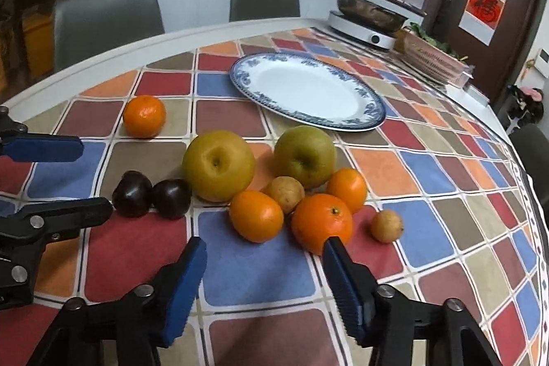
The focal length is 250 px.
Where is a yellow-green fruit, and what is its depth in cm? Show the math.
Pixel: (218, 160)
Edges: (190, 184), (247, 143)
Size in pixels = √((247 − 190)² + (184 − 143)²) = 70 px
Actual size ≈ 4.4 cm
Distance = focal length × actual size ÷ size in pixels = 250 × 4.4 ÷ 70 = 15.7 cm
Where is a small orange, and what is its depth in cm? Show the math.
Pixel: (321, 216)
Edges: (294, 235), (348, 209)
Size in pixels = √((348 − 294)² + (235 − 209)²) = 60 px
Actual size ≈ 3.8 cm
Distance = focal length × actual size ÷ size in pixels = 250 × 3.8 ÷ 60 = 15.8 cm
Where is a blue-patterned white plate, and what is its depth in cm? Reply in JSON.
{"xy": [305, 90], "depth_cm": 32.7}
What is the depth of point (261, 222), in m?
0.147
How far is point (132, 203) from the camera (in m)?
0.143
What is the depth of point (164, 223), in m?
0.157
